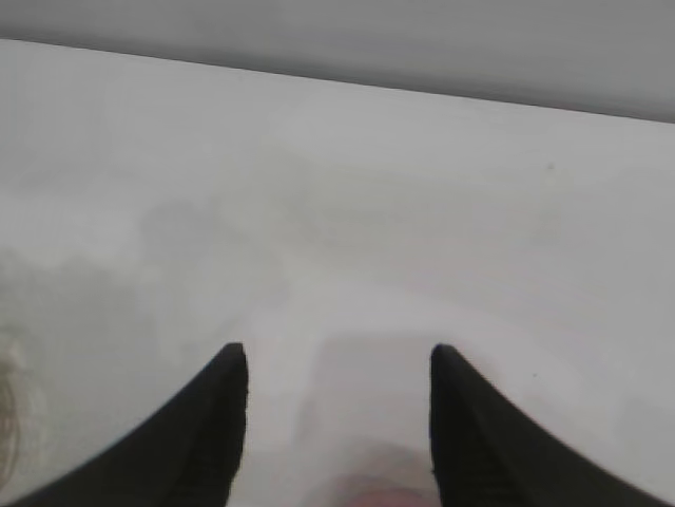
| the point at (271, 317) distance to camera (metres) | 0.298 |
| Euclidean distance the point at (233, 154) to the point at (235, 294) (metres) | 0.091 |
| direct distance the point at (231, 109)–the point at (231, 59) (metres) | 0.083 |
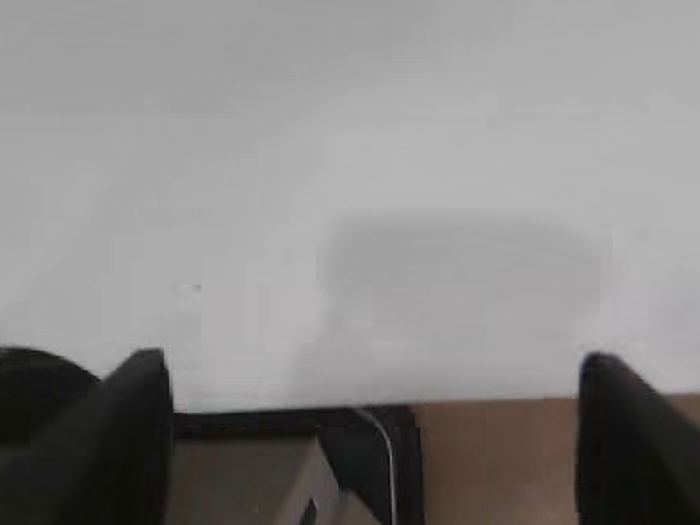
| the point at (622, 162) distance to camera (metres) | 0.332 |
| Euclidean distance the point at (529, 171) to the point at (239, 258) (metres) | 0.112 |
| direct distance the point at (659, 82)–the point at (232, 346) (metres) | 0.186 |
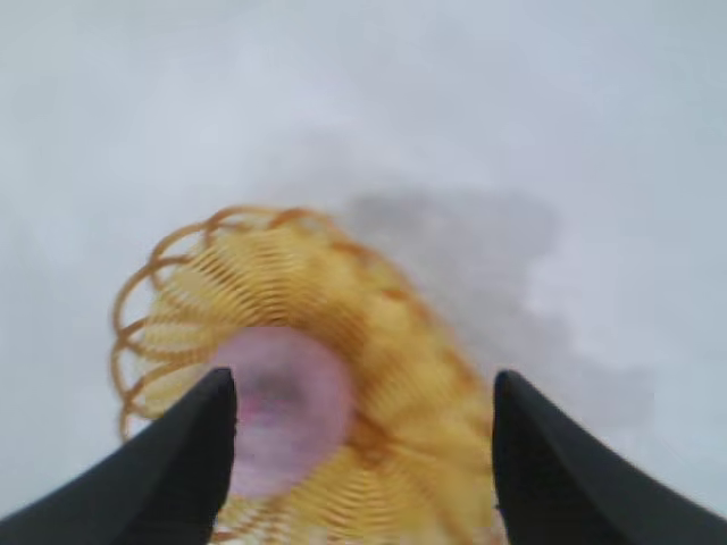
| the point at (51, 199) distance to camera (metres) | 0.312 |
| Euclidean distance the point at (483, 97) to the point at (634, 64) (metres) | 0.071 |
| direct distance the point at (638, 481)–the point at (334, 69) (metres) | 0.257 |
